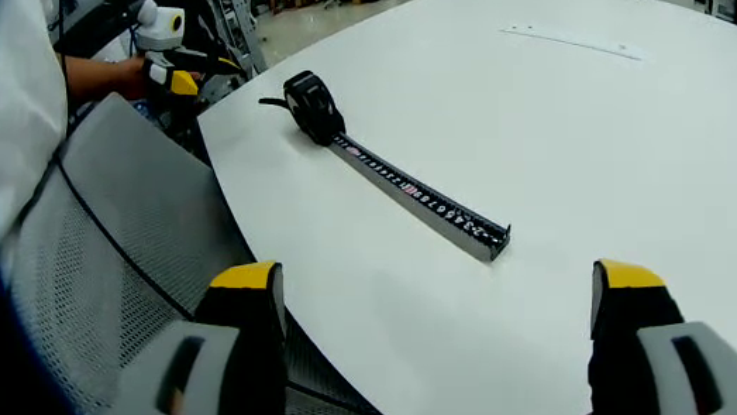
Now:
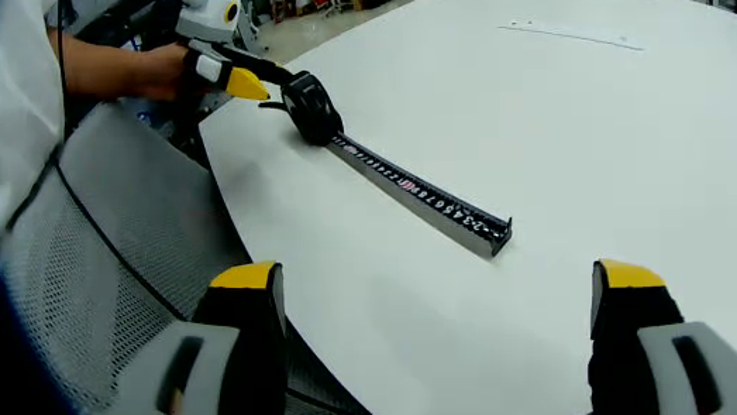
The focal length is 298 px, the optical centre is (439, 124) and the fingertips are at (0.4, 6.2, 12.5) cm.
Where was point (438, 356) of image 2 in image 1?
[441, 355]
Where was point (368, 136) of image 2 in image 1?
[369, 138]
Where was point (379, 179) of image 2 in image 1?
[381, 182]
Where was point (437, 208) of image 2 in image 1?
[439, 212]
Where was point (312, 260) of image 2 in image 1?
[313, 259]
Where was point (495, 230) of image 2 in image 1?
[494, 236]
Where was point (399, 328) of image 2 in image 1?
[402, 326]
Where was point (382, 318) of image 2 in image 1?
[385, 315]
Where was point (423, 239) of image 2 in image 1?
[424, 242]
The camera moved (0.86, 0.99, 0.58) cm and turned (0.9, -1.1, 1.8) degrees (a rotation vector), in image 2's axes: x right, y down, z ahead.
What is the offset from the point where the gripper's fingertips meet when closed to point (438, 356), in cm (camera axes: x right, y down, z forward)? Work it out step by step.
Match in image 1: (441, 355)
Lens distortion: too large to triangulate
Depth by eye ~ 14.7 cm
Right of the camera ~ 0.0 cm
Down from the camera ~ 14.7 cm
From the fingertips = (right, down, depth) - fingertips = (0.0, 14.7, 14.7) - (0.4, 6.2, 12.5) = (-0.4, 8.5, 2.2) cm
Between the fingers? no
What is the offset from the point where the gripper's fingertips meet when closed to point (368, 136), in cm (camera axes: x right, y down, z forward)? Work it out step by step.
Match in image 1: (369, 138)
Lens distortion: small
Without the rotation = (369, 138) rotated by (-0.9, 1.1, -1.8) degrees = (375, 145)
Shift in y = 145 - 136 = 9 px, too small to triangulate
Depth by eye ~ 35.6 cm
Right of the camera = (x - centre x) * depth / focal length = (368 - 439) * 35.6 / 298 = -8.5 cm
Down from the camera = (y - centre y) * depth / focal length = (136 - 124) * 35.6 / 298 = 1.4 cm
From the fingertips = (right, down, depth) - fingertips = (-8.5, 1.4, 35.6) - (0.4, 6.2, 12.5) = (-8.9, -4.8, 23.1) cm
Between the fingers? no
